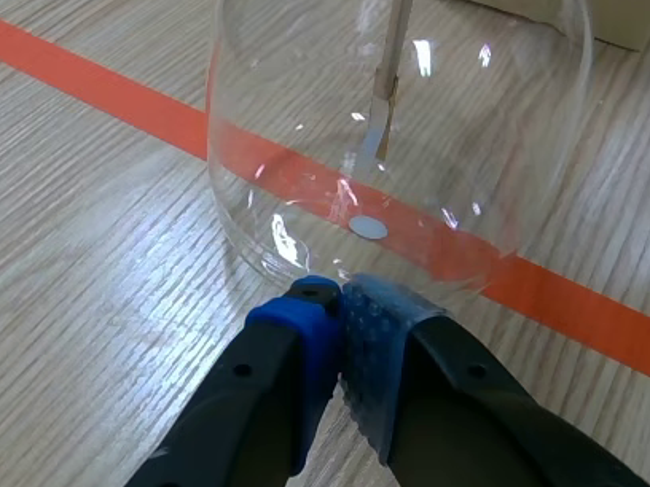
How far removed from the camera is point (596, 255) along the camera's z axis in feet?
0.655

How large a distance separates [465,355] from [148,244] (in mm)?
112

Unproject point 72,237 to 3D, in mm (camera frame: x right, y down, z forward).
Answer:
(-78, -2, 190)

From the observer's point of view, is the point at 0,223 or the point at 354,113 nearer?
the point at 0,223

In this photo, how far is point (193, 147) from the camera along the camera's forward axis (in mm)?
219

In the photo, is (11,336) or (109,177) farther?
(109,177)

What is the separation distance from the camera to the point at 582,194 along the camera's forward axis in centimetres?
21.7

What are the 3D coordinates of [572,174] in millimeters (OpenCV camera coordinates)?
(86, -24, 223)

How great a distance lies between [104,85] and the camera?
0.237 m

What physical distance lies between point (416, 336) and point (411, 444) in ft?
0.074

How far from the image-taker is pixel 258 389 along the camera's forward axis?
10.3 centimetres

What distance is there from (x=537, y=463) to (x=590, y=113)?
19.1 cm

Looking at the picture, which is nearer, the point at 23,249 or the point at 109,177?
the point at 23,249

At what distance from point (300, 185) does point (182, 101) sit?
5.5cm

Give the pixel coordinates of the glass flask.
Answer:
(399,93)

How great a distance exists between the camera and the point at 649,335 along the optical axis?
0.182 m

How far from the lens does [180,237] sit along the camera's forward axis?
19.3cm

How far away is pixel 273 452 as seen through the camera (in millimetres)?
109
